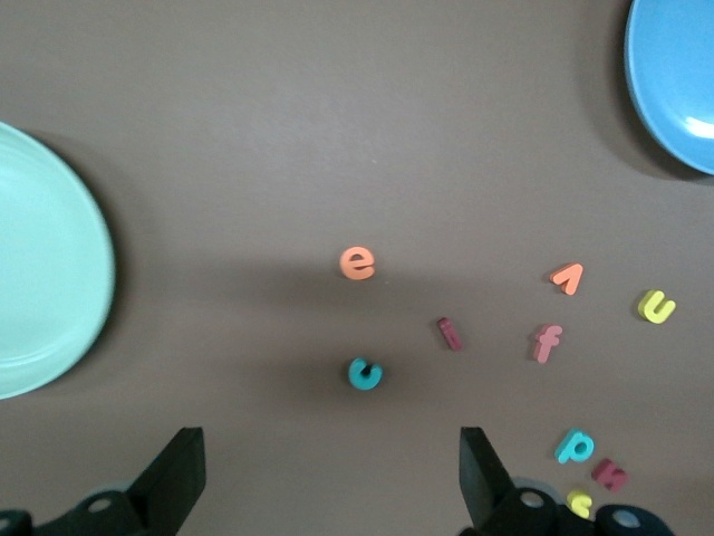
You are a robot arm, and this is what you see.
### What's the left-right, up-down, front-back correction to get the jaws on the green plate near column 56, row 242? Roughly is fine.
left 0.21 m, up 0.07 m, forward 0.15 m

